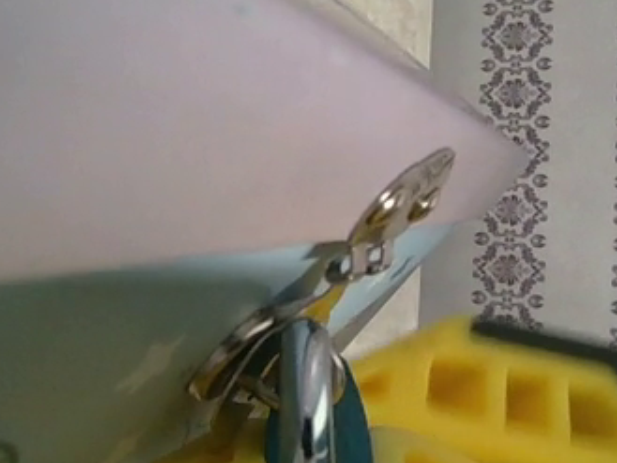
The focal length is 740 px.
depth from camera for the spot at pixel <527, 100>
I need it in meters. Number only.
0.738
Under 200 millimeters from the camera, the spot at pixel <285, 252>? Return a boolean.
True
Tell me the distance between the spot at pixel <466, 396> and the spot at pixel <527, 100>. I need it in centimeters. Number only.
66.5
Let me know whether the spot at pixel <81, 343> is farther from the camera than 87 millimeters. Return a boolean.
False
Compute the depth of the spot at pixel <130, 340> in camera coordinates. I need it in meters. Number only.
0.071
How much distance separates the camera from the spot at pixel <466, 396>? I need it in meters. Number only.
0.123
